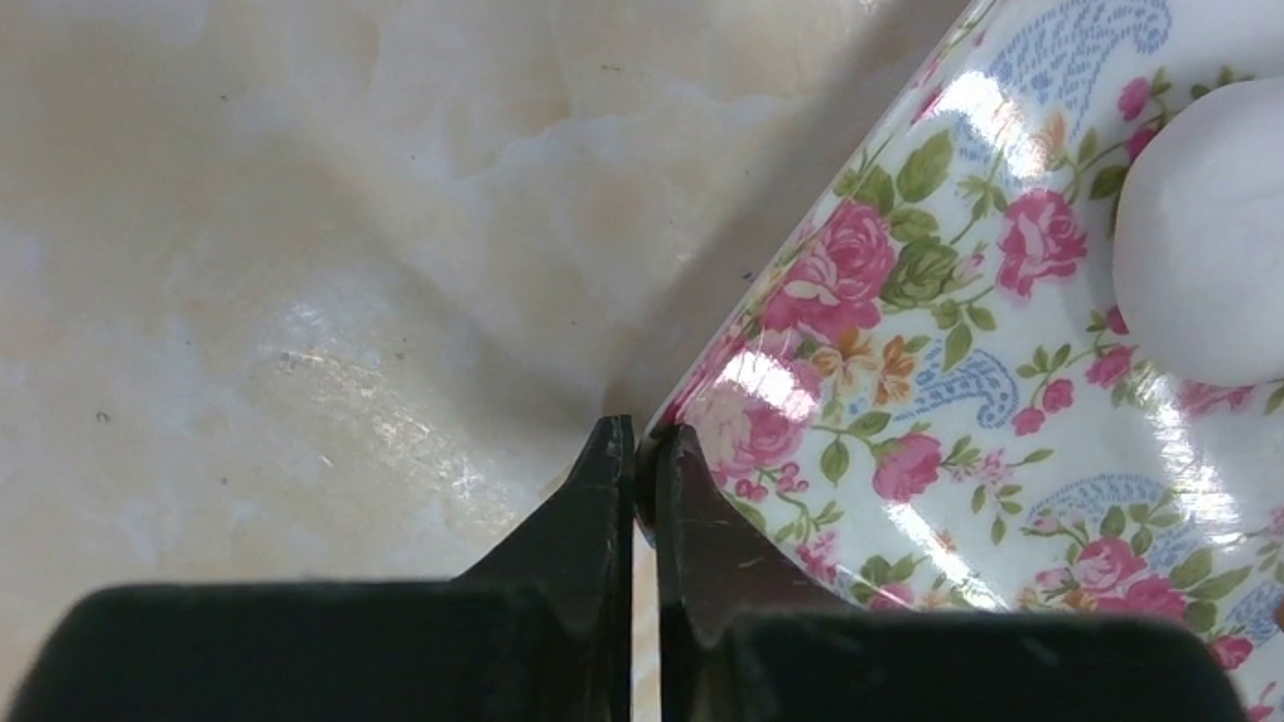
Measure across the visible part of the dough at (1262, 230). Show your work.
True size ≈ 5.0 cm
Edges: (1262, 81), (1262, 380)
Size in pixels = 380 − 81 = 299 px
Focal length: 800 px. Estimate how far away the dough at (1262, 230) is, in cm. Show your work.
Depth = focal length × true size / size in pixels = 800 × 5.0 / 299 = 13.4 cm
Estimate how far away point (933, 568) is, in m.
0.170
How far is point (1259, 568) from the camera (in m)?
0.183
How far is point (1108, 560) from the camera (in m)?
0.176
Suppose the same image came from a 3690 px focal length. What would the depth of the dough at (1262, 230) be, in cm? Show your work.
Depth = focal length × true size / size in pixels = 3690 × 5.0 / 299 = 61.7 cm
